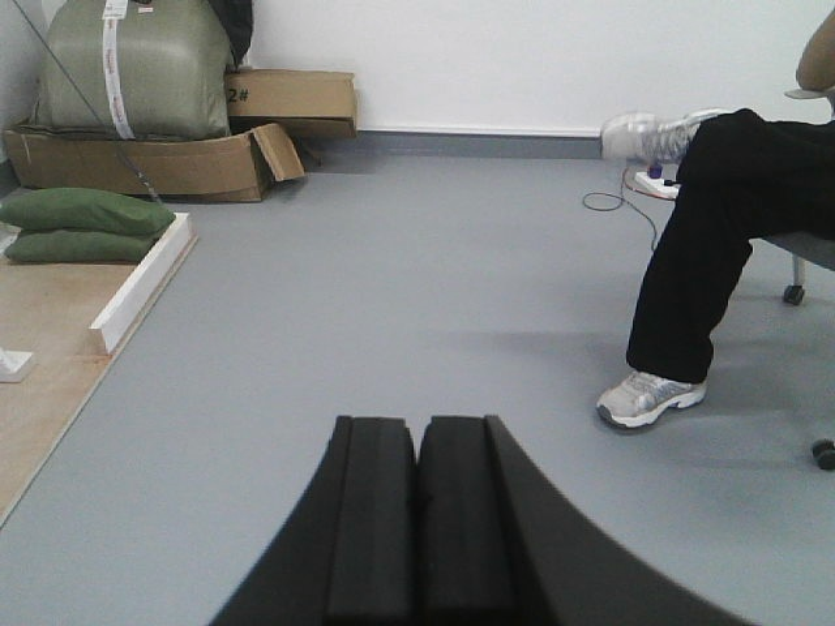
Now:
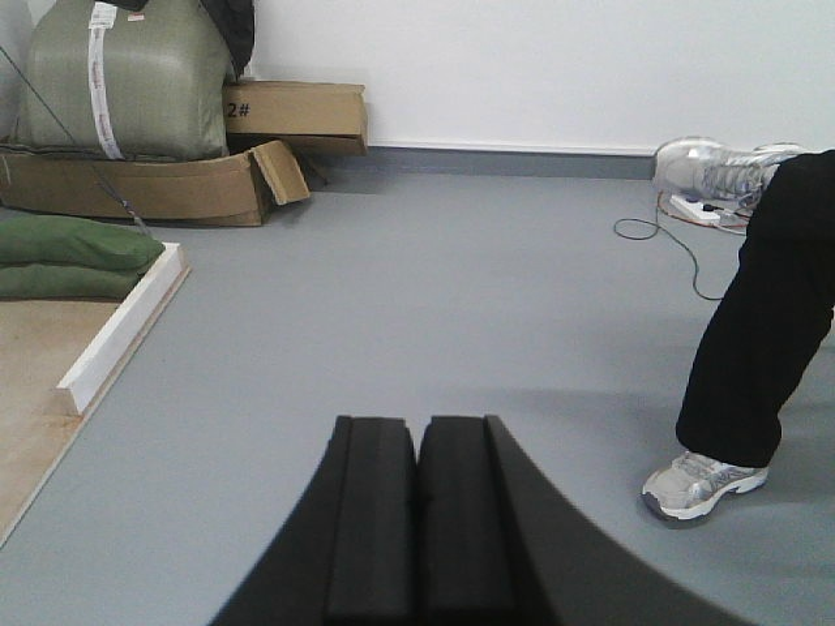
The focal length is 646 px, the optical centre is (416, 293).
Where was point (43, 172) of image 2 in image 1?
[60, 152]
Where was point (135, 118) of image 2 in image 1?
[145, 101]
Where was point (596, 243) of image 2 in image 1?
[567, 214]
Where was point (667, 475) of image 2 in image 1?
[617, 391]
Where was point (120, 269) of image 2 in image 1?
[137, 234]
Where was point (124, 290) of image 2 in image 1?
[140, 253]
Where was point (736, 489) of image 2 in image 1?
[677, 404]
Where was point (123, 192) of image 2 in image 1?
[135, 168]
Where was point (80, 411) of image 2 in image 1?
[109, 350]
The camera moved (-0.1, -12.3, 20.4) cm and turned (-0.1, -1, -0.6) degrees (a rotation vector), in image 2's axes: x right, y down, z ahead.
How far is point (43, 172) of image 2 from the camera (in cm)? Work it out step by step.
Match in image 1: (60, 152)
Lens distortion: small
Without the rotation = (60, 152) rotated by (0.1, 1, 0.6) degrees = (76, 149)
Shift in x = 76 - 43 = 33 px
Pixels from centre = 76 - 416 = -340 px
Depth = (focal length * move right - pixels from centre * move ahead) / shift = (646 * (-0.1) - (-340) * 20.4) / 33 = (-64.6 - (-6936)) / 33 = 6871.4 / 33 = 208.2 cm
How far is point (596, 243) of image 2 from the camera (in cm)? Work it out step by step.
Match in image 1: (567, 214)
Lens distortion: small
Without the rotation = (567, 214) rotated by (0.1, 1, 0.6) degrees = (580, 214)
Shift in y = 214 - 243 = -29 px
Pixels from centre = 214 - 293 = -79 px
Depth = (focal length * move down - pixels from centre * move ahead) / shift = (646 * (-12.3) - (-79) * 20.4) / (-29) = (-7945.8 - (-1611.6)) / (-29) = -6334.2 / (-29) = 218.4 cm
